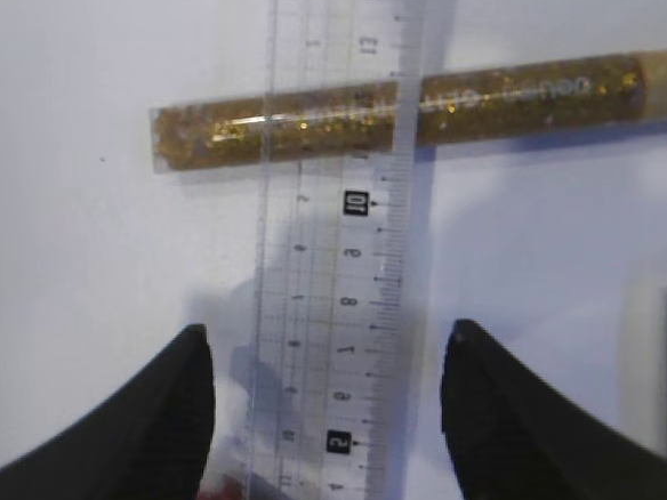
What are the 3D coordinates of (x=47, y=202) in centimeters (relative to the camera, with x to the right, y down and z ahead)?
(-6.9, -1.1, 13.4)

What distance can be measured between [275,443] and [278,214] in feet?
0.162

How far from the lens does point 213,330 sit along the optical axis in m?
0.135

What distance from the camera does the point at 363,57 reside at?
10.8 centimetres

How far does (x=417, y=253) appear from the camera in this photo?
0.127 m

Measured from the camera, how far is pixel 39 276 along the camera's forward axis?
138mm

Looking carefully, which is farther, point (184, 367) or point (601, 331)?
point (601, 331)

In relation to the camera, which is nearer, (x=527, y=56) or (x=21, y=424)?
(x=527, y=56)

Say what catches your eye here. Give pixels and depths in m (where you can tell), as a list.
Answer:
- clear ruler (340, 253)
- gold glitter glue (395, 123): 0.110 m

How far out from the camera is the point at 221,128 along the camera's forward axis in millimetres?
114

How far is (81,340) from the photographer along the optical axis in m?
0.139

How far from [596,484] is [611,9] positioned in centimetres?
9.4

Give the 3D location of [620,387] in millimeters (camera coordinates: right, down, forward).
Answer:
(64, 30, 127)

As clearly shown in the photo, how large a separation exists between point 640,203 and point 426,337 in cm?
5.4

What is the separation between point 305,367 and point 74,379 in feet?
0.206

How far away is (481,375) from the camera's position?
0.315 feet

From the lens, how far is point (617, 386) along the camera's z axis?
0.127 metres

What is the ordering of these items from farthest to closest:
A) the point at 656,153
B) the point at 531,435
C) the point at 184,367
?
the point at 656,153 → the point at 184,367 → the point at 531,435
